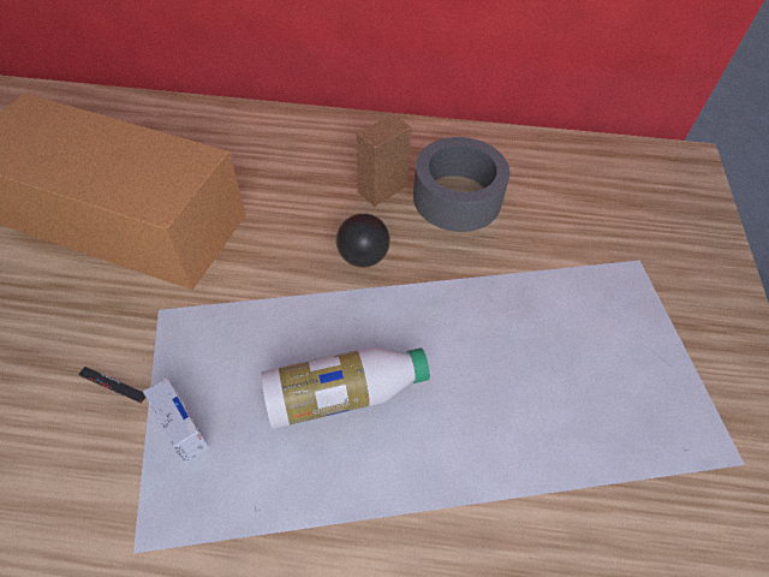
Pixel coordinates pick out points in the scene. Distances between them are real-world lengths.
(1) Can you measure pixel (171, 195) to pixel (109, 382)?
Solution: 7.1 inches
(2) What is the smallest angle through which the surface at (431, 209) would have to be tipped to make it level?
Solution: 90 degrees
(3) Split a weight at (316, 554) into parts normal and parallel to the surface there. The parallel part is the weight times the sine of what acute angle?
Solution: 0 degrees
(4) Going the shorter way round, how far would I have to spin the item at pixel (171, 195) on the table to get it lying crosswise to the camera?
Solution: 20 degrees
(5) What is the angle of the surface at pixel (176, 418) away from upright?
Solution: 90 degrees
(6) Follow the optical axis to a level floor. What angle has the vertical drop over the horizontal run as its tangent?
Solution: 54 degrees
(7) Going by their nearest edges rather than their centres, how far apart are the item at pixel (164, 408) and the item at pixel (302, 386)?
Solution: 2.2 inches
